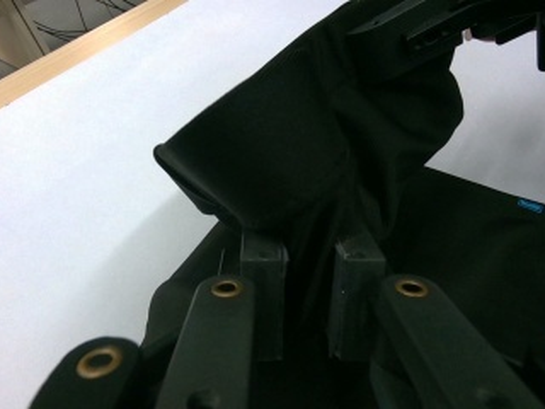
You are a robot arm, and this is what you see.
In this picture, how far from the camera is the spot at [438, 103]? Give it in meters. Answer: ~0.159 meters
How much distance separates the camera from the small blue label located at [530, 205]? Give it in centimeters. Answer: ~20.8 centimeters
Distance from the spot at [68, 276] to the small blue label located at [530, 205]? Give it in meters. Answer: ~0.269 meters
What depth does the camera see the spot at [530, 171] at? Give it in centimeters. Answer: ~24.0 centimeters
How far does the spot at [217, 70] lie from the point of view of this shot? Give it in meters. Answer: ~0.344 meters
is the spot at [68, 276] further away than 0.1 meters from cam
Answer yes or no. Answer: yes
